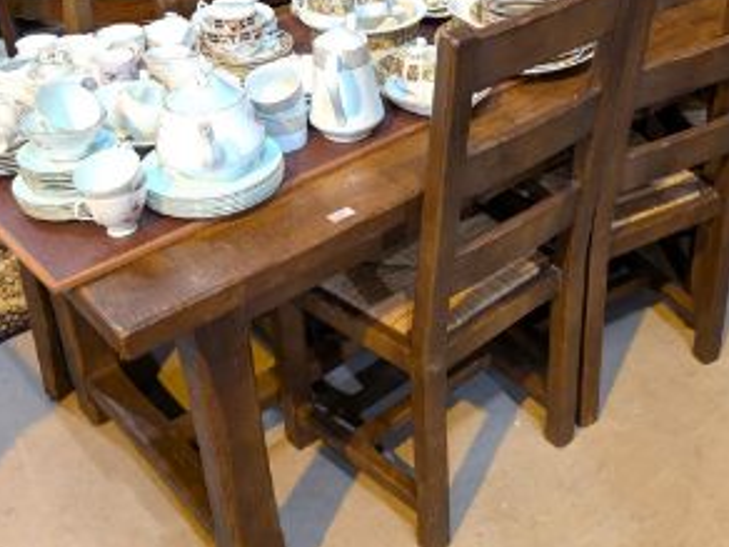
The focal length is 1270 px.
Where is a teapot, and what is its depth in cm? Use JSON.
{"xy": [345, 86], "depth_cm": 210.4}
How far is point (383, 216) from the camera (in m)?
1.963
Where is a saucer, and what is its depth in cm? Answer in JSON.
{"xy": [410, 101], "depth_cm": 219.7}
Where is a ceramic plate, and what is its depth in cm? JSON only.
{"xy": [58, 168], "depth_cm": 194.8}
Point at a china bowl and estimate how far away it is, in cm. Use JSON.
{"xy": [58, 138], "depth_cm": 195.1}
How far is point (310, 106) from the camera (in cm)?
215.6
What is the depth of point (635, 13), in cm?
203.3
